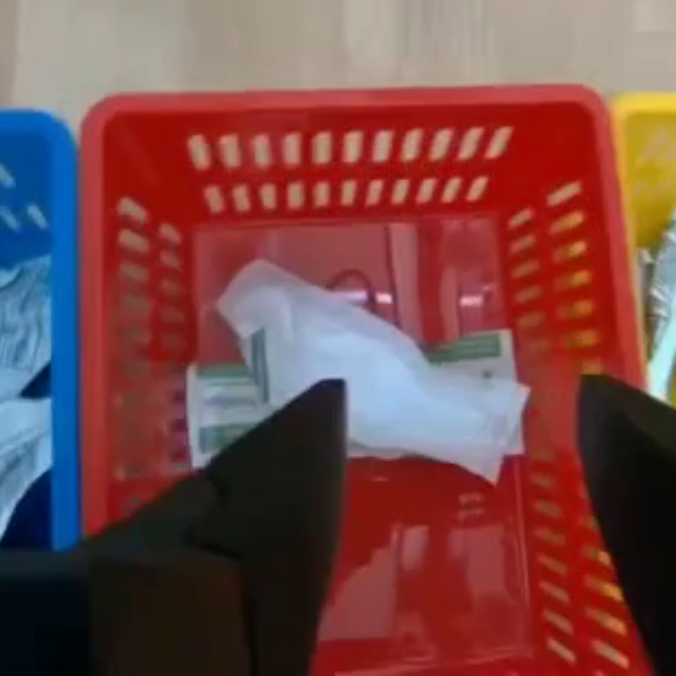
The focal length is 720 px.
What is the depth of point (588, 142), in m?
0.160
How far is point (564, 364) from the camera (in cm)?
17.4
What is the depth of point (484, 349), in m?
0.195
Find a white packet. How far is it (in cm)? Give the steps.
Location: (371, 386)
Edges: (223, 315), (509, 456)
Size in pixels = √((509 - 223)² + (456 - 315)²) = 319 px
Actual size ≈ 8.2 cm
Depth = focal length · actual size / size in pixels = 720 · 8.2 / 319 = 18.5 cm
